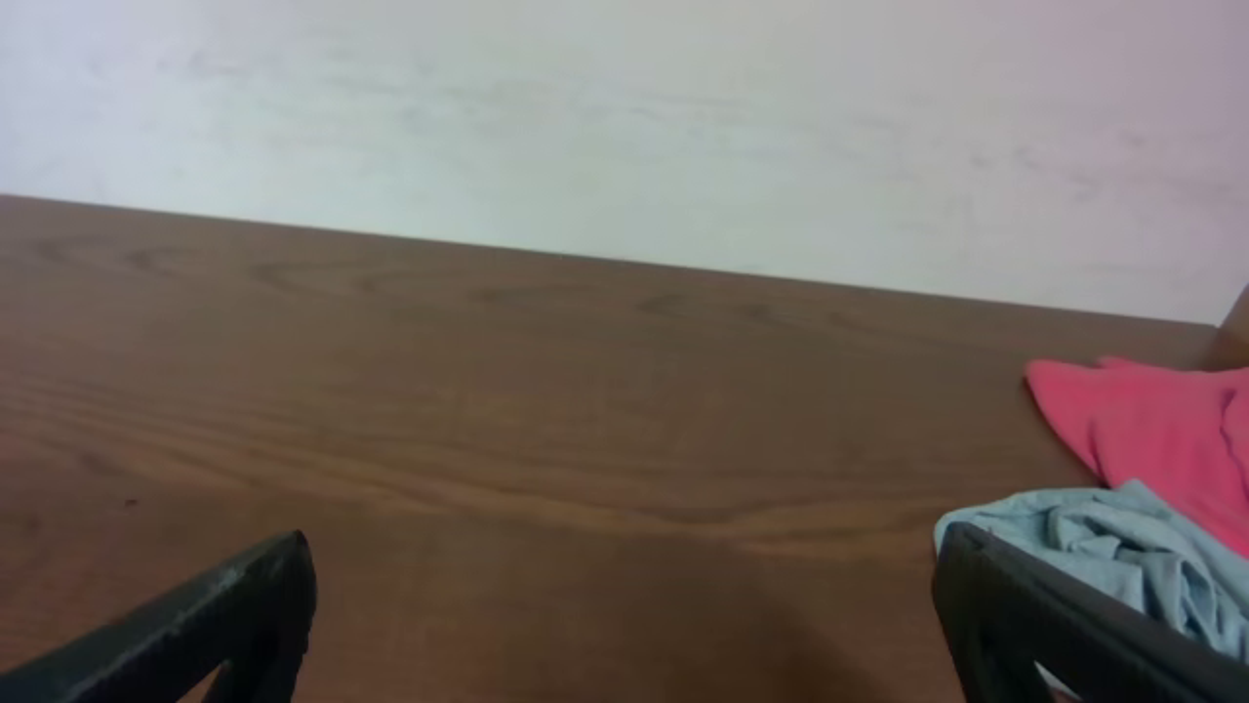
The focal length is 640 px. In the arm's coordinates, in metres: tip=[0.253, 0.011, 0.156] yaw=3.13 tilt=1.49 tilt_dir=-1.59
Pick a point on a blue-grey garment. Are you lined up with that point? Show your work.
Blue-grey garment: pixel (1113, 536)
Spot straight below the gripper: below the picture
Gap right in the picture ≈ 0.241 m
Gap up in the picture ≈ 0.151 m
Picture right, in the arm's axes = (cos(yaw), sin(yaw)) = (cos(3.13), sin(3.13)) = (-1.000, 0.012)
Picture up, in the arm's axes = (-sin(yaw), cos(yaw)) = (-0.012, -1.000)
Move = gap right × picture right + gap up × picture up = 0.241 × (-1.000, 0.012) + 0.151 × (-0.012, -1.000) = (-0.243, -0.148) m
Target = tip + move = (0.253, 0.011) + (-0.243, -0.148) = (0.010, -0.137) m
Length of the move = √((-0.243)² + (-0.148)²) = 0.285 m
Lined up (within 0.02 m)? 0.285 ≥ 0.02, so no
